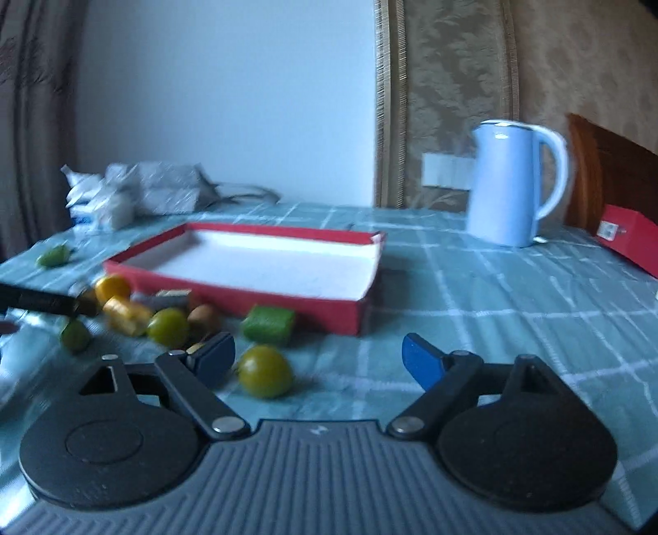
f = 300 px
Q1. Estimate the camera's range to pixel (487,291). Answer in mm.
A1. 310 mm

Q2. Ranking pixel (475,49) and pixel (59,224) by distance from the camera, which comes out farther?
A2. pixel (59,224)

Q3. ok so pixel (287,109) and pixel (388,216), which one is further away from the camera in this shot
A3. pixel (287,109)

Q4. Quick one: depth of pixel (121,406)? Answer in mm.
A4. 55 mm

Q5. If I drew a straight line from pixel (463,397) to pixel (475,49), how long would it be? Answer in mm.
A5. 923 mm

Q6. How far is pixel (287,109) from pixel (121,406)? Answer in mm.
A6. 884 mm

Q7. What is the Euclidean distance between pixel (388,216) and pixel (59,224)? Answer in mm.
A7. 1210 mm

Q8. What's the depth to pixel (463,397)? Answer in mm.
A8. 69 mm

